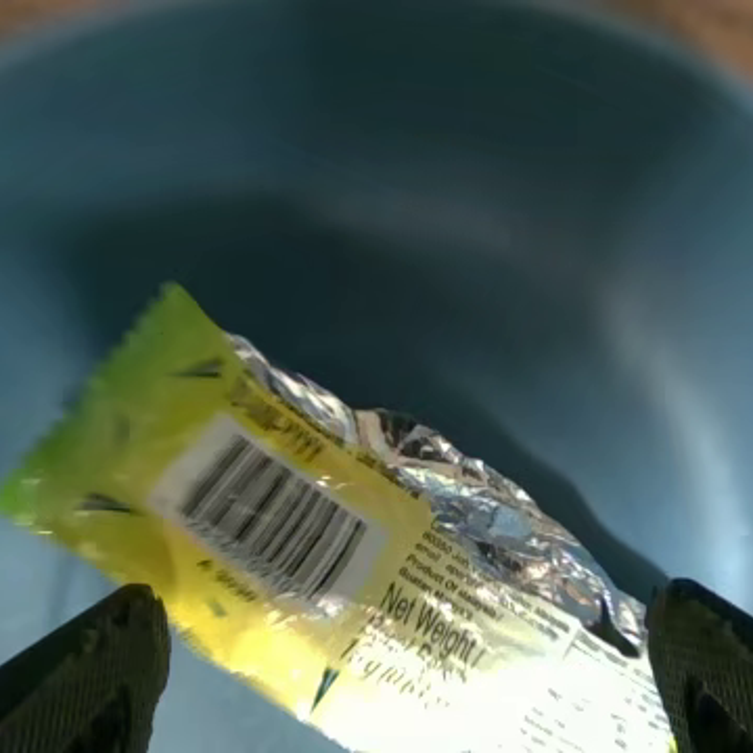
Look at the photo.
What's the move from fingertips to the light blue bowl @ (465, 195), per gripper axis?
1.3 centimeters to the right, 4.6 centimeters up, 6.1 centimeters forward
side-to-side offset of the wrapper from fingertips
0.6 centimeters to the left
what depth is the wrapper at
10.1 centimeters
